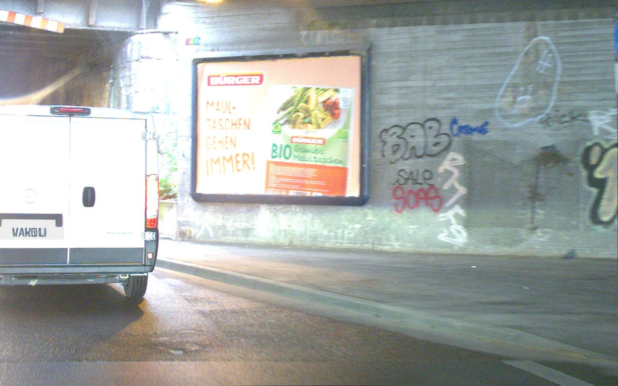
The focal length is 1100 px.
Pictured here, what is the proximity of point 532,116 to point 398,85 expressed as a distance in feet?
8.35

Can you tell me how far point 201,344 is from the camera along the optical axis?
994cm

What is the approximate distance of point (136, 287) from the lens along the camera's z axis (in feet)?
39.4

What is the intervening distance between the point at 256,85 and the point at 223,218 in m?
2.66

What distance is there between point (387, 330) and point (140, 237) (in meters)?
2.90

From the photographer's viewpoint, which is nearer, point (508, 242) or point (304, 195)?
point (508, 242)

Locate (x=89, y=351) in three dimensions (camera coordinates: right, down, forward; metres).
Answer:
(-1.88, 1.39, 9.51)

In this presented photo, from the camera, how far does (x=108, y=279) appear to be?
38.7 ft

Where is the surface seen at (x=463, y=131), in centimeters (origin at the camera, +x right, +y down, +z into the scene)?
(270, -98, 1899)

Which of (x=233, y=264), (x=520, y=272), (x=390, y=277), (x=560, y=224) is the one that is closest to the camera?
(x=390, y=277)

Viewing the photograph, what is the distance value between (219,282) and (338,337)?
520cm

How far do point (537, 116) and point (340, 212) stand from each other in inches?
160

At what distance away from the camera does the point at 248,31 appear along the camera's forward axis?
2108 centimetres

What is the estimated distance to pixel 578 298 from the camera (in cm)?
1245

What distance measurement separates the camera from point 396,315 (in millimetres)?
11558

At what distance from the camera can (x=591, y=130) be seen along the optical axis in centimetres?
1790

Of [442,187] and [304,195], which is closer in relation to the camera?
[442,187]

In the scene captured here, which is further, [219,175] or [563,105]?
[219,175]

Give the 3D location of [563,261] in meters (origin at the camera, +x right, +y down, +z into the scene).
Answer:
(4.18, 1.16, 17.94)

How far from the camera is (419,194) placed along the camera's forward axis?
19.4 m

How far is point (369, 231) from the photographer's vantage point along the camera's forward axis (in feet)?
65.4

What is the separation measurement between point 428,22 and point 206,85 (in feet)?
15.4

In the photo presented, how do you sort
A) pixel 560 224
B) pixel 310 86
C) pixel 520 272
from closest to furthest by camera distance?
pixel 520 272 → pixel 560 224 → pixel 310 86
